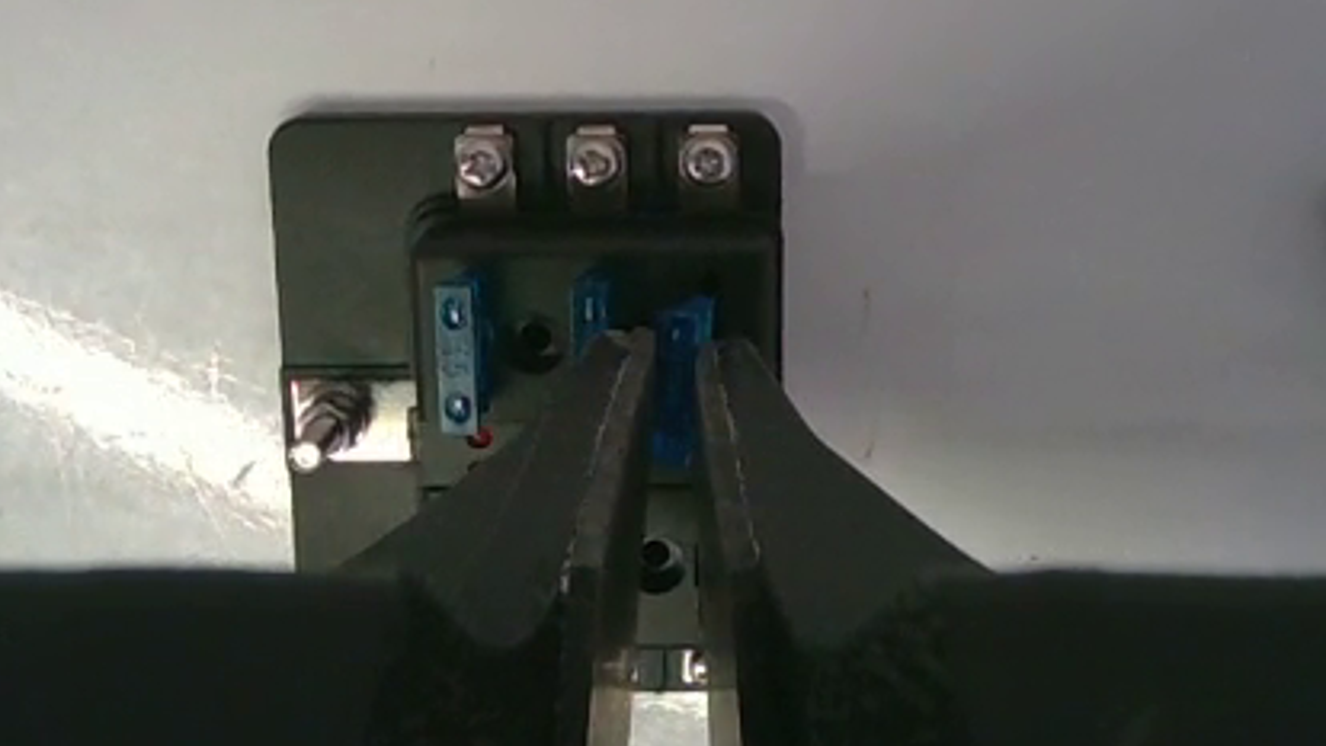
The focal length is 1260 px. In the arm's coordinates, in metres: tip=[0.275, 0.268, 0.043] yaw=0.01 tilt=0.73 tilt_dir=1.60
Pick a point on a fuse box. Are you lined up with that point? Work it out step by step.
Fuse box: pixel (353, 232)
Where the gripper would land if lowered vertically: (647, 357)
Gap right in the picture ≈ -0.041 m
Gap up in the picture ≈ 0.012 m
Picture right, in the arm's axes = (cos(yaw), sin(yaw)) = (cos(0.01), sin(0.01)) = (1.000, 0.010)
Picture up, in the arm's axes = (-sin(yaw), cos(yaw)) = (-0.010, 1.000)
Move = gap right × picture right + gap up × picture up = -0.041 × (1.000, 0.010) + 0.012 × (-0.010, 1.000) = (-0.041, 0.012) m
Goal = tip + move = (0.275, 0.268) + (-0.041, 0.012) = (0.234, 0.280) m
Distance to move = √((-0.041)² + 0.012²) = 0.043 m
Lined up (within 0.02 m)? 0.043 ≥ 0.02, so no
